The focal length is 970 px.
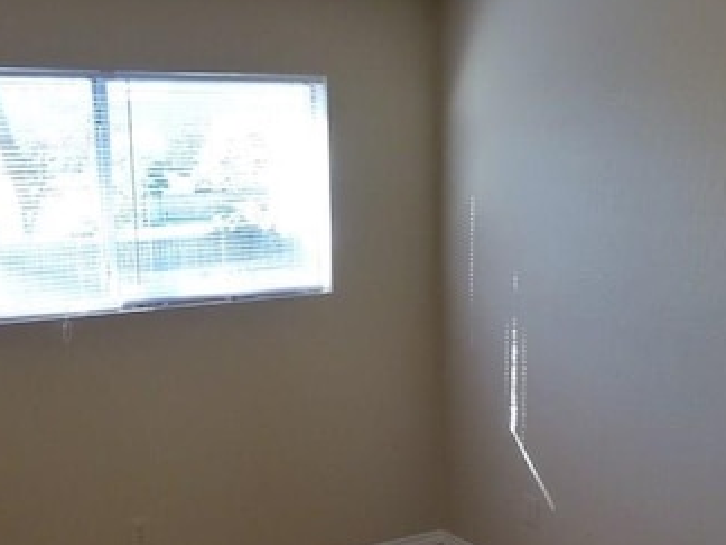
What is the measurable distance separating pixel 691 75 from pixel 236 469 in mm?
2301

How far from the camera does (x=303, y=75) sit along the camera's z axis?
157 inches

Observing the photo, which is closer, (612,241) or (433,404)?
(612,241)

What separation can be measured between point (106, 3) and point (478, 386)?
85.6 inches

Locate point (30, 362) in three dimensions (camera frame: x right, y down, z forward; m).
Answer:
(-1.23, 0.33, 3.54)

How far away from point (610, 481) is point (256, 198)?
5.83 ft

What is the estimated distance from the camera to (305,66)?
13.2ft

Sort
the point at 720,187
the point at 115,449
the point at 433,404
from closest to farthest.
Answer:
the point at 720,187, the point at 115,449, the point at 433,404

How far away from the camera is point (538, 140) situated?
3.79 m

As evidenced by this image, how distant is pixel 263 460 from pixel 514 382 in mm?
1107

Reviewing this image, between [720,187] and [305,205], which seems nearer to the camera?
[720,187]

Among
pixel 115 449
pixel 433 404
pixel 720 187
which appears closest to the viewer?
pixel 720 187

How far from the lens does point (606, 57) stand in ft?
11.4

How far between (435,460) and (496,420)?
49 cm

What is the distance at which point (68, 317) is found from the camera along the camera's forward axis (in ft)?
11.8

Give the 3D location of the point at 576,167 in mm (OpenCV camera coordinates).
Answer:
(790, -385, 3625)

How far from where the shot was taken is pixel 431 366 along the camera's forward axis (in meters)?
4.44

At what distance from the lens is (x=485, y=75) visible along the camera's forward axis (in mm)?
4057

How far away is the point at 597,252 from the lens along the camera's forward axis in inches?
140

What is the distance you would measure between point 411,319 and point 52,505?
5.67 feet

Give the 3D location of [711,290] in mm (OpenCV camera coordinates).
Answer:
(1123, 61, 3141)

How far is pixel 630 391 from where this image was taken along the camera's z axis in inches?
136
